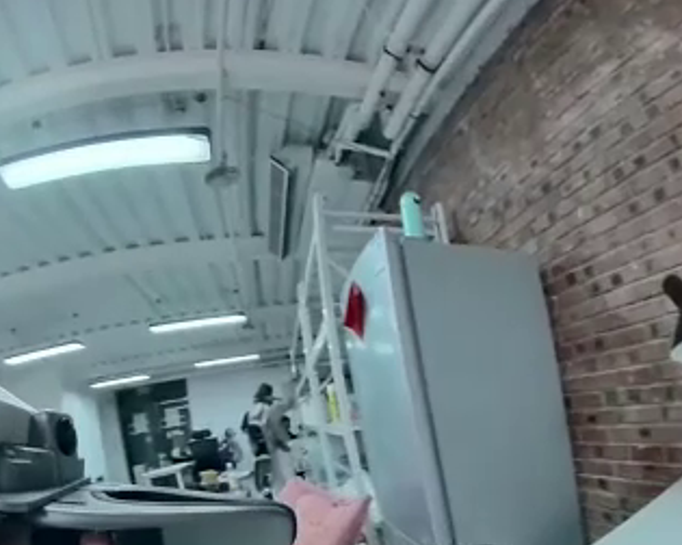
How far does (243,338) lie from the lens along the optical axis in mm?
4421

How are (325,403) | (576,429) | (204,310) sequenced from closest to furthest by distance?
(576,429) → (325,403) → (204,310)

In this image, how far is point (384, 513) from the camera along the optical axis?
0.895m

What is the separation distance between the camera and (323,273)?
4.402 feet

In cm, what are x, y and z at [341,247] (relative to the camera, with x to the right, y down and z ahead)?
(-0.1, -11.4, 162.8)

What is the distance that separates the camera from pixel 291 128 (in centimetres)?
222.8

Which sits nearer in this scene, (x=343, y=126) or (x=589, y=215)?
(x=589, y=215)

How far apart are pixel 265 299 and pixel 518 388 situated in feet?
12.707

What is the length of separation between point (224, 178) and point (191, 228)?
121.8 centimetres

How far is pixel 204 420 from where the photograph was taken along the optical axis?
4.327 m

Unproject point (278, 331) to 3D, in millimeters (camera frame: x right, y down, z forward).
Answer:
(-825, 737, 4482)

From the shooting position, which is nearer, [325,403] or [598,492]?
[598,492]

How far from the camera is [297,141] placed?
2335 millimetres

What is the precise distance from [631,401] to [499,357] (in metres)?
0.406

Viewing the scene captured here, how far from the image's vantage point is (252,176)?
260.0 centimetres

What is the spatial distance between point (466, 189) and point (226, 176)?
1.269m

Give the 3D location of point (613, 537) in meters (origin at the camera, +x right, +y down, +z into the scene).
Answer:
(0.440, 0.439, 0.302)

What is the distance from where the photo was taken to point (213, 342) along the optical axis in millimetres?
4357

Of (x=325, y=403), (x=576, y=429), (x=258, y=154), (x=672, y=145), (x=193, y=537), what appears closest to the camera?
(x=193, y=537)

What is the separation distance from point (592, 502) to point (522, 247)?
3.121ft

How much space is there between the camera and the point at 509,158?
3.970 ft

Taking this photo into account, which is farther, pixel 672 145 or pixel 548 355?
pixel 548 355

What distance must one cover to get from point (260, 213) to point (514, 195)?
226.3 cm
